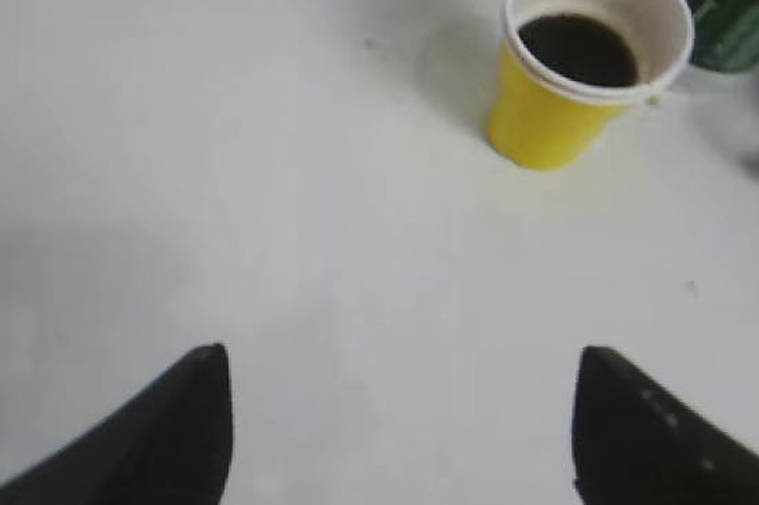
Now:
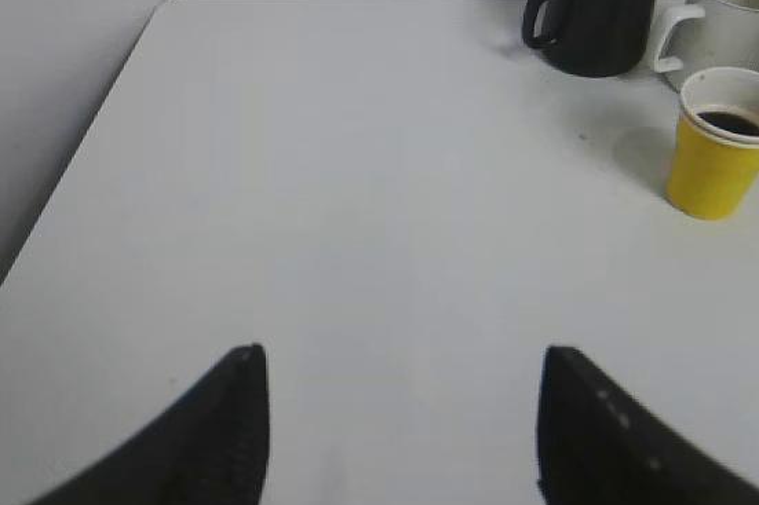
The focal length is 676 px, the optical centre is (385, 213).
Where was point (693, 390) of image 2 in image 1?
[530, 488]
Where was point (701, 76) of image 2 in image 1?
out of view
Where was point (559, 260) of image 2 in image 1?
[339, 286]
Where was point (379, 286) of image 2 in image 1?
[43, 390]
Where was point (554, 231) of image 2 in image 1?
[330, 231]
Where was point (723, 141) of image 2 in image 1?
[571, 94]
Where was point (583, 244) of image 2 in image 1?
[373, 248]
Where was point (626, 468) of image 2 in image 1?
on the gripper
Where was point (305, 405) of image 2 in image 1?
out of view
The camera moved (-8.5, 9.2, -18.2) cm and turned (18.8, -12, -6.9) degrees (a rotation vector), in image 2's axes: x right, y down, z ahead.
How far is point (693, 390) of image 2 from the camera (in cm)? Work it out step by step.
Same point in image 1: (530, 488)
Lens distortion: small
With the camera's turn undone = (530, 488) rotated by (-18.8, 12, 6.9) degrees = (682, 870)
Parallax in y = 870 - 390 = 480 px
Pixels from centre = 870 - 213 = 657 px
Depth = (focal length * move down - pixels from centre * move ahead) / parallax = (676 * 9.2 - 657 * (-18.2)) / 480 = (6219.2 - (-11957.4)) / 480 = 18176.6 / 480 = 37.9 cm
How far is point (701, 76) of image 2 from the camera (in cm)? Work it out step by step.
Same point in image 1: out of view, so can't triangulate
Estimated depth ≈ 44.9 cm
